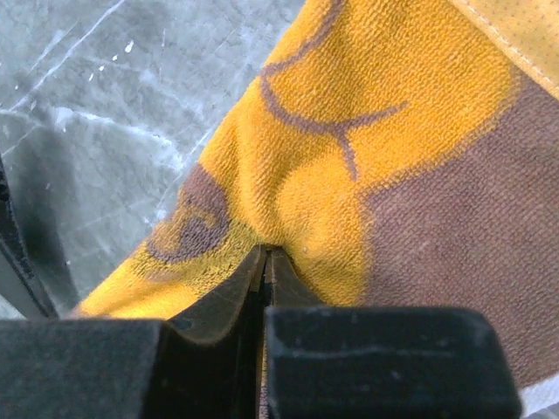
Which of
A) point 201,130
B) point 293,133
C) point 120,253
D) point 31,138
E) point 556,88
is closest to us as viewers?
point 556,88

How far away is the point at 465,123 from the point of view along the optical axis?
4.41 inches

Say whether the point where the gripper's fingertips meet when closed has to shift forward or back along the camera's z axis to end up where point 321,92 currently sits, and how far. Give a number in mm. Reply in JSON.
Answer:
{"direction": "back", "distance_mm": 25}

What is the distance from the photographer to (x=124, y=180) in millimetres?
194

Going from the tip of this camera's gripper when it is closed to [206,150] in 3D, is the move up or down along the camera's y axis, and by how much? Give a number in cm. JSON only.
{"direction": "up", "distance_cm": 4.0}

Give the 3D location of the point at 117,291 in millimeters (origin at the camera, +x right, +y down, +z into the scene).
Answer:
(-71, 36, 167)

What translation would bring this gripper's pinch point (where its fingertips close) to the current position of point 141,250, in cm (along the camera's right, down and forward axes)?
(-5.4, -0.1, 0.9)

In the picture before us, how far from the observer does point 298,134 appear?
0.131m

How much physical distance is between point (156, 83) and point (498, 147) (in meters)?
0.147

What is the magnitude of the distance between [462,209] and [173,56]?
14.0cm

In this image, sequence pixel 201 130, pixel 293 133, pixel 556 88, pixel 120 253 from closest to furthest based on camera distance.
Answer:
pixel 556 88
pixel 293 133
pixel 201 130
pixel 120 253

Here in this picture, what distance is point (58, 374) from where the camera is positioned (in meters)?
0.031

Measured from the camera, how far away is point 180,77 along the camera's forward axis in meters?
0.173

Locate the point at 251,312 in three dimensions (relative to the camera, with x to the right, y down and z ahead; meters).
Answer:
(-0.006, 0.022, 0.082)

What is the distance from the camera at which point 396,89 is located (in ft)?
0.392

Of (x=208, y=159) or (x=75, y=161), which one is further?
(x=75, y=161)

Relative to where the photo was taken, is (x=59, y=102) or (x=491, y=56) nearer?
(x=491, y=56)

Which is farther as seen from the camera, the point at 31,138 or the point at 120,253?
the point at 31,138

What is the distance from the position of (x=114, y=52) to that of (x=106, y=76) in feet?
0.041

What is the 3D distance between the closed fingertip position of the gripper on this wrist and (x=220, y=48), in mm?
91

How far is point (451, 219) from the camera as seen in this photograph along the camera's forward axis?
0.114m

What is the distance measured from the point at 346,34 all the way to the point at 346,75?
0.040 ft

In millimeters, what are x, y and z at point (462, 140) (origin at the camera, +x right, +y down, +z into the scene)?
(55, -21, 113)

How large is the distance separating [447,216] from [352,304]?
0.142 ft

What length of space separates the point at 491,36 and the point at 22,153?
25.1 centimetres

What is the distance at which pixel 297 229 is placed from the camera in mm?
138

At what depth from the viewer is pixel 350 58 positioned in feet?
0.395
